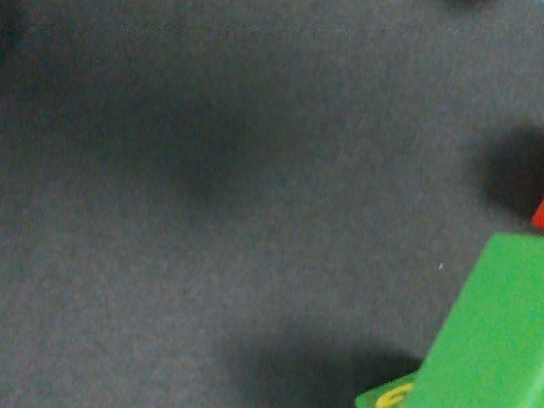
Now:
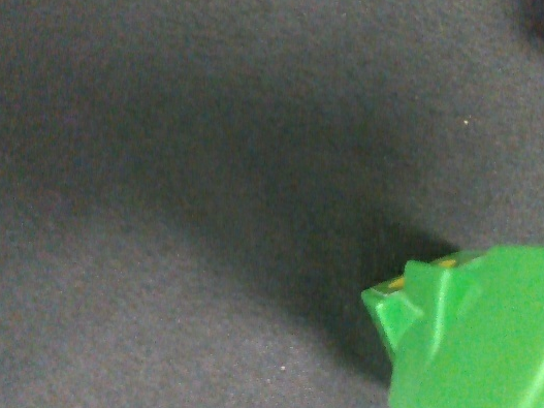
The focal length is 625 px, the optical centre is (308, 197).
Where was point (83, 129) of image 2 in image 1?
[137, 273]
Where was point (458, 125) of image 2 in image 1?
[435, 269]
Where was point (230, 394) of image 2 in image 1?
out of view
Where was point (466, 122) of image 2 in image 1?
[440, 267]
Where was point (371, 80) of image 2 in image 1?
[365, 233]
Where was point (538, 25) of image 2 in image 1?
[496, 191]
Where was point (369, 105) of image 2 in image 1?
[363, 253]
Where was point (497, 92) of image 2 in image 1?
[464, 243]
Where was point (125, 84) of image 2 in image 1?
[171, 237]
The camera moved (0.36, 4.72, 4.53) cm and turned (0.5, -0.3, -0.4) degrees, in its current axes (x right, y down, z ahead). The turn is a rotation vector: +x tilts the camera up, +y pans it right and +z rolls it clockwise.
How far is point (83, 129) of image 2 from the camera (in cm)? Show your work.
In image 1: (137, 273)
Lens distortion: small
Without the rotation = (137, 273) rotated by (-0.5, 0.3, 0.4) degrees = (140, 277)
Shift in y = 277 - 129 = 148 px
Pixels from centre = 277 - 197 = 80 px
Depth = (focal length × move down - pixels from centre × move ahead) / shift = (625 × 4.72 - 80 × 4.53) / 148 = (2950 - 362.4) / 148 = 2587.6 / 148 = 17.5 cm
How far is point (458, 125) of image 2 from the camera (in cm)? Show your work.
In image 1: (435, 269)
Lens distortion: small
Without the rotation = (435, 269) rotated by (-0.5, 0.3, 0.4) degrees = (438, 276)
Shift in y = 276 - 125 = 151 px
Pixels from centre = 276 - 197 = 79 px
Depth = (focal length × move down - pixels from centre × move ahead) / shift = (625 × 4.72 - 79 × 4.53) / 151 = (2950 - 357.87) / 151 = 2592.13 / 151 = 17.2 cm
